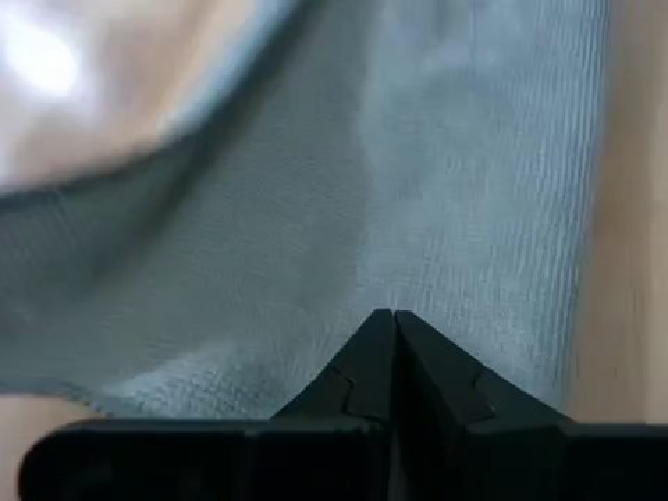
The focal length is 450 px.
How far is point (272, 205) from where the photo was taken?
140 mm

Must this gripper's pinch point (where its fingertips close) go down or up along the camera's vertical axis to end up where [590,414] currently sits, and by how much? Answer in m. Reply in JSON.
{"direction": "down", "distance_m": 0.020}

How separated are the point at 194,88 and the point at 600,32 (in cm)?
15.6

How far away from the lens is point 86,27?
201 mm

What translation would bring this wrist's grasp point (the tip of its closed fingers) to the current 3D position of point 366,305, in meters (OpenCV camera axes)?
(-0.007, -0.005, 0.012)

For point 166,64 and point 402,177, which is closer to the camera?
point 402,177

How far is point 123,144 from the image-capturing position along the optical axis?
16.3cm

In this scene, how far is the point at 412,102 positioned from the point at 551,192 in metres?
0.056

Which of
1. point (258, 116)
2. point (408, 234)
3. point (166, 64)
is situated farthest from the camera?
point (166, 64)

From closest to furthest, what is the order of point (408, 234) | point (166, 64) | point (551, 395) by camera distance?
1. point (551, 395)
2. point (408, 234)
3. point (166, 64)

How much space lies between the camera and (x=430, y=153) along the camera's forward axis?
144 millimetres

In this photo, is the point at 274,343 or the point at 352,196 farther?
the point at 352,196

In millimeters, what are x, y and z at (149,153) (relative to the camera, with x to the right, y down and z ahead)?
(-62, -32, 154)

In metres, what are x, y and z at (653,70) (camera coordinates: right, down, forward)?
(0.121, -0.068, 0.163)

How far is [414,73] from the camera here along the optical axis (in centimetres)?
16.1

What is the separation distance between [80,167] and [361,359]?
0.132 meters

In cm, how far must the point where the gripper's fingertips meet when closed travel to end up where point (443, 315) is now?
1.6

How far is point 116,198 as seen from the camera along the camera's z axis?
14.5 centimetres

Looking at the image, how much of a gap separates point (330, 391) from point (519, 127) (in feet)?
0.388

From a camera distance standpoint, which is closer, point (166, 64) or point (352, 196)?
point (352, 196)

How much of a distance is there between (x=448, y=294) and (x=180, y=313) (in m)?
0.073

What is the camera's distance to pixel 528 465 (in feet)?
0.130

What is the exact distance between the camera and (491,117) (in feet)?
0.487

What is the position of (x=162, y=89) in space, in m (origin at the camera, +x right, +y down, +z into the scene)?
(-0.066, -0.062, 0.177)

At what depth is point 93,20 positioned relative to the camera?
203 millimetres

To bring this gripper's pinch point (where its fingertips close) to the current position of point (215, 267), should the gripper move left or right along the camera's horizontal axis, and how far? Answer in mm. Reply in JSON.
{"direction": "left", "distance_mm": 50}

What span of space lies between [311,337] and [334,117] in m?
0.078
